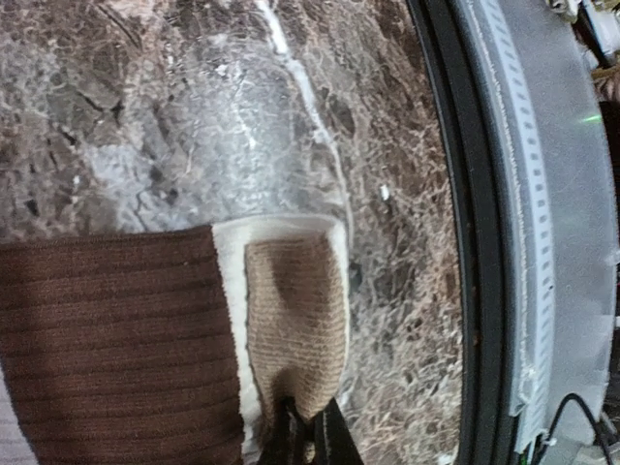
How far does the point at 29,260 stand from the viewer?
0.203 ft

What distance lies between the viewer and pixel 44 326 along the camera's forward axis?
61mm

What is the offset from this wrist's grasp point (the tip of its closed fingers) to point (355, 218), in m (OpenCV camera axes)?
(0.016, -0.059, 0.020)

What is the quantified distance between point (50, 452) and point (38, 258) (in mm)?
51

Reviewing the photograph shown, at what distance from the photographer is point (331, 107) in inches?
4.33

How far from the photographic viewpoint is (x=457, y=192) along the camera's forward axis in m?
0.14

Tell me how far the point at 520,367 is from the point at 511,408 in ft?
0.10

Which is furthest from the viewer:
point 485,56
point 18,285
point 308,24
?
point 485,56

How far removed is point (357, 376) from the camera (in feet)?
0.36

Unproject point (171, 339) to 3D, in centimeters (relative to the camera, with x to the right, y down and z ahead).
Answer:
(-3.2, 2.6, 7.6)

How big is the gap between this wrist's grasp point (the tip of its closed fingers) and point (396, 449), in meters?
0.06

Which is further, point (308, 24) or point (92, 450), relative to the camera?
point (308, 24)

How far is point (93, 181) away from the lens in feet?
0.24

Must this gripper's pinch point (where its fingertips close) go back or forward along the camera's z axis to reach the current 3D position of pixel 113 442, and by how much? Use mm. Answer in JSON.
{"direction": "back", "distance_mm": 28}

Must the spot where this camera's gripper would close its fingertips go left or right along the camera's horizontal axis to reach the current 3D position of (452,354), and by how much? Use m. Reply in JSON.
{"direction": "right", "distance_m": 0.068}

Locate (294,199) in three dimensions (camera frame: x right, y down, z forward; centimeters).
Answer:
(-0.2, -1.1, 10.2)

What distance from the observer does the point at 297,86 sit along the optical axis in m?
0.10

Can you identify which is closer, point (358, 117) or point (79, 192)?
point (79, 192)

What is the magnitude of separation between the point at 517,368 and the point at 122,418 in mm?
214

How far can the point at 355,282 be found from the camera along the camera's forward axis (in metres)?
0.11

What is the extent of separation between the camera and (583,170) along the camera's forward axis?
10.52 inches

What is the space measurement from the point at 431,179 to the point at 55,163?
0.14 meters

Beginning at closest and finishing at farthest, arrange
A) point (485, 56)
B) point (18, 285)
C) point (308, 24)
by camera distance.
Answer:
point (18, 285), point (308, 24), point (485, 56)

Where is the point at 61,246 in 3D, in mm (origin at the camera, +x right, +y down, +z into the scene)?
(-59, 3, 67)

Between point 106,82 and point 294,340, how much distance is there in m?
0.09

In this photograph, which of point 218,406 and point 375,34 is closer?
point 218,406

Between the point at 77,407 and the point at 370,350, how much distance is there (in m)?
0.10
